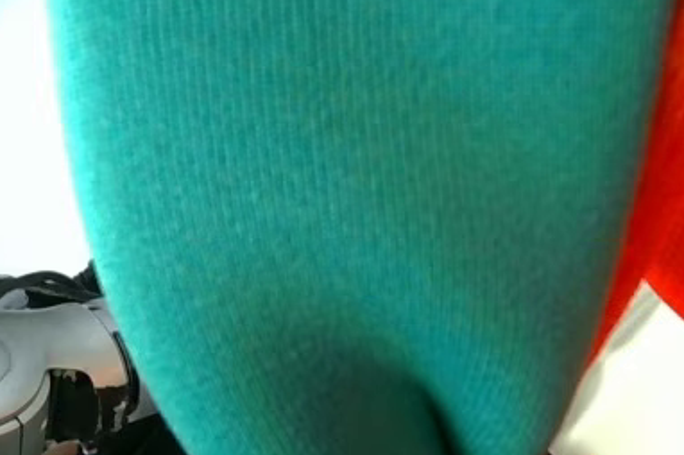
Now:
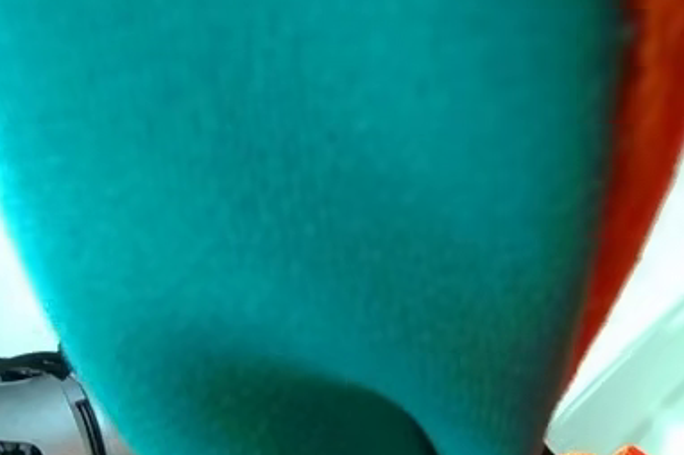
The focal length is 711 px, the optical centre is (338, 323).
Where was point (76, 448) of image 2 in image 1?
[118, 375]
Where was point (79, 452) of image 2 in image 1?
[121, 378]
